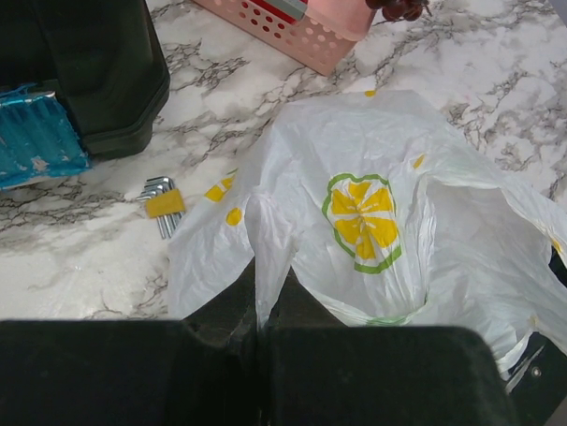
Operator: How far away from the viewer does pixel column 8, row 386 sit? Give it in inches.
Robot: That's 1.2 inches.
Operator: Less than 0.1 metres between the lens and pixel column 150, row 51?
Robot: No
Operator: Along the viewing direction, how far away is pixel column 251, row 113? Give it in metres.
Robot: About 0.407 metres.
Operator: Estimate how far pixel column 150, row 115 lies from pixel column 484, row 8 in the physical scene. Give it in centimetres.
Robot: It's about 56.1 centimetres.
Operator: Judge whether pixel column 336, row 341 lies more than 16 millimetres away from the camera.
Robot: Yes
